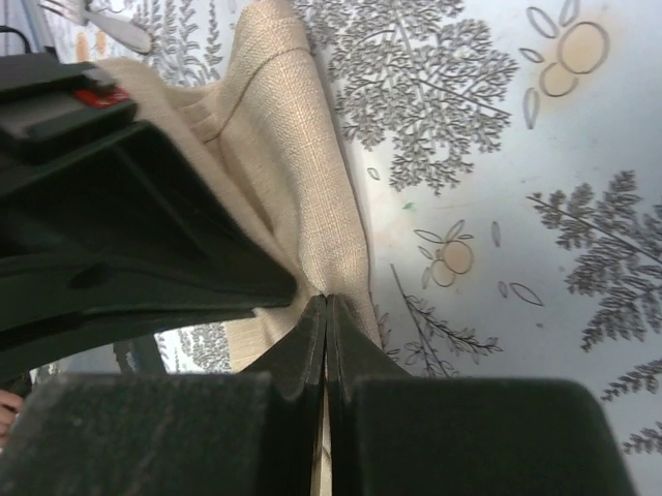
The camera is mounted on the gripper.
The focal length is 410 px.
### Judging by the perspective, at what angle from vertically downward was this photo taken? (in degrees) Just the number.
47

